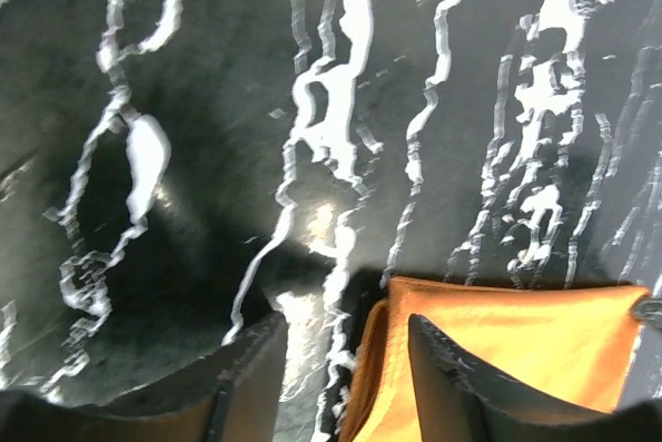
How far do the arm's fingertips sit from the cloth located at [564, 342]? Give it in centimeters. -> About 16.9 centimeters
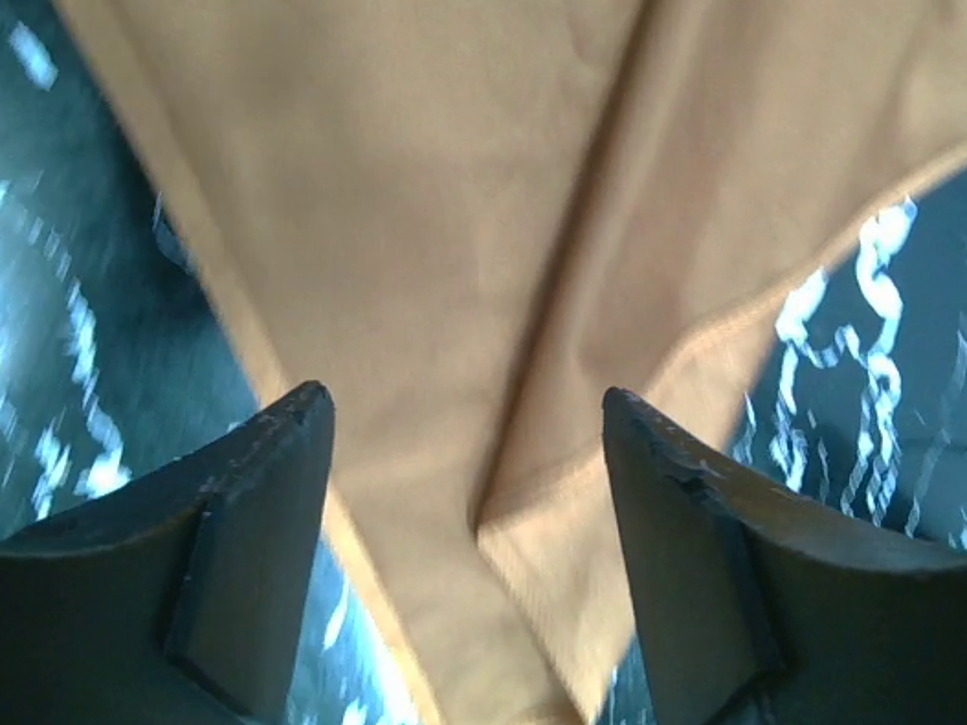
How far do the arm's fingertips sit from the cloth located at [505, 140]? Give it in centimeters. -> About 7.1 centimeters
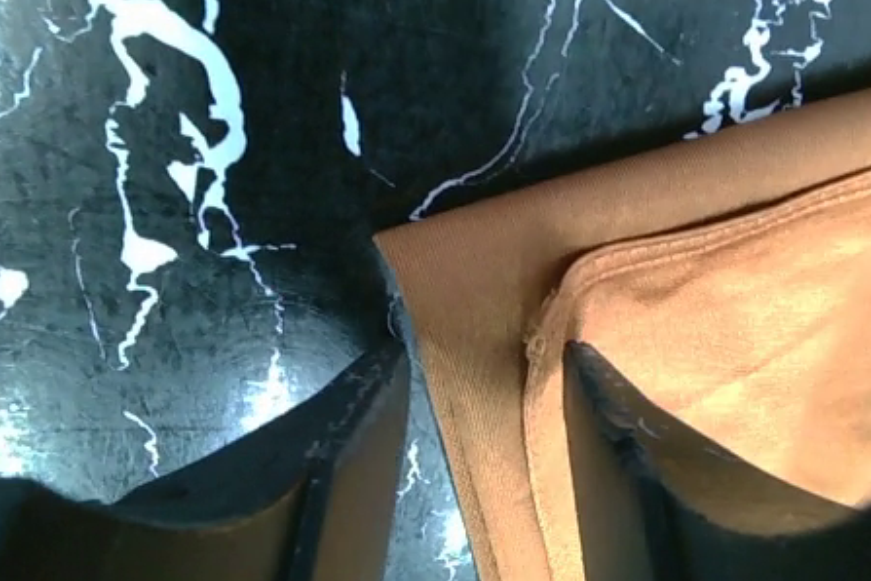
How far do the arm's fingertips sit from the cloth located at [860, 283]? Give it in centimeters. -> About 8.9 centimeters
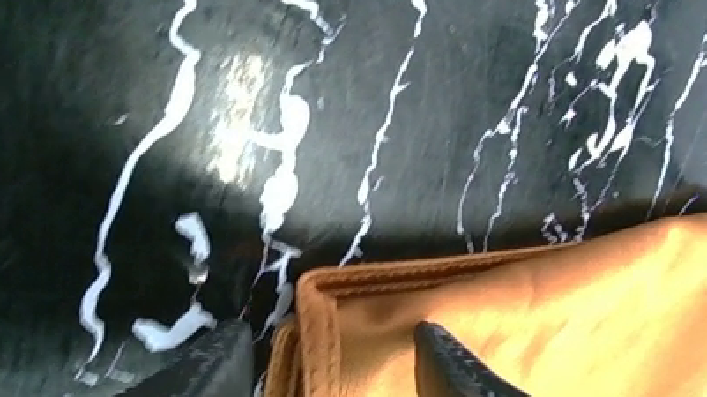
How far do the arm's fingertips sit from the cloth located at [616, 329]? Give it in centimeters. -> About 13.4 centimeters
